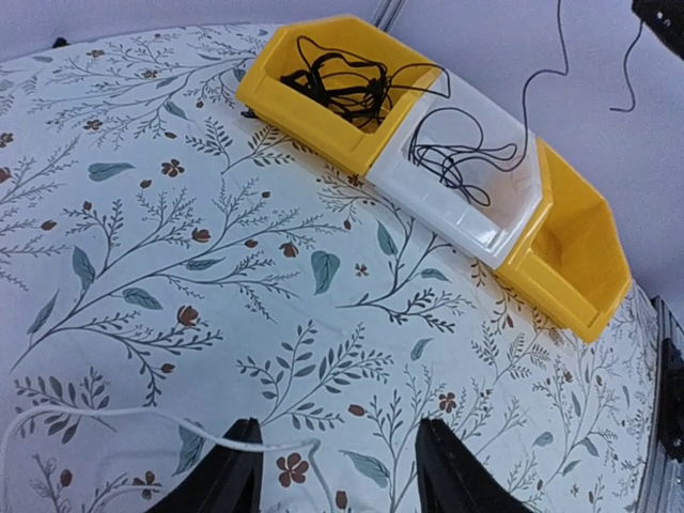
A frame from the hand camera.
If an object sitting exactly at the photo's centre swapped places with the yellow bin at (566,264), which way would the yellow bin at (566,264) move, left or right?
left

For a grab at the centre of this view, which way would the grab be too far relative to the white bin at (485,232), left or right?
left

